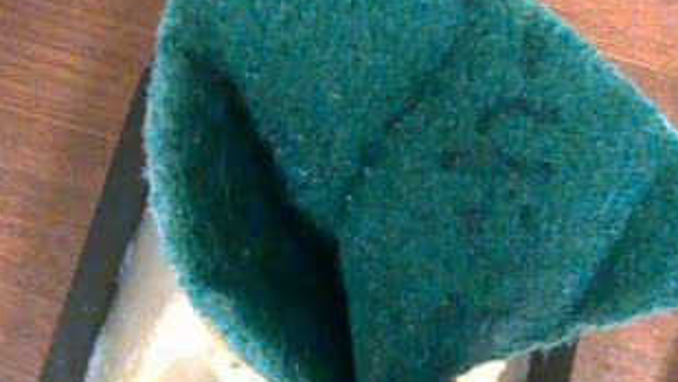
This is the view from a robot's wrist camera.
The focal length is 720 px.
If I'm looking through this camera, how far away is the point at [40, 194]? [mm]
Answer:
approximately 316 mm
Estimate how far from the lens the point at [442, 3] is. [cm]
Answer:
approximately 8 cm
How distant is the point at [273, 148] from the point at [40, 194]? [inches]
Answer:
approximately 10 in
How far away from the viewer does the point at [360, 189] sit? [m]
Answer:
approximately 0.08 m
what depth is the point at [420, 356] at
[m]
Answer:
approximately 0.08 m
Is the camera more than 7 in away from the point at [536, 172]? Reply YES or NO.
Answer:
NO
